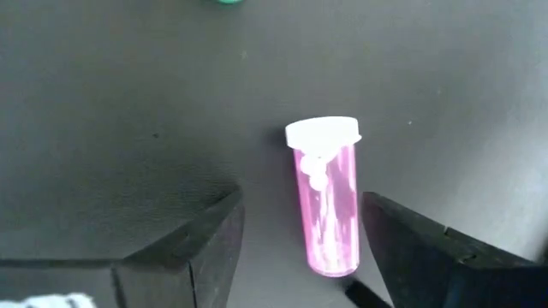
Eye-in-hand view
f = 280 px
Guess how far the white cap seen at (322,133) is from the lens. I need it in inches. It's 4.1 inches away.
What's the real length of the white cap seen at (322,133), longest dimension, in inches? 1.1 inches.
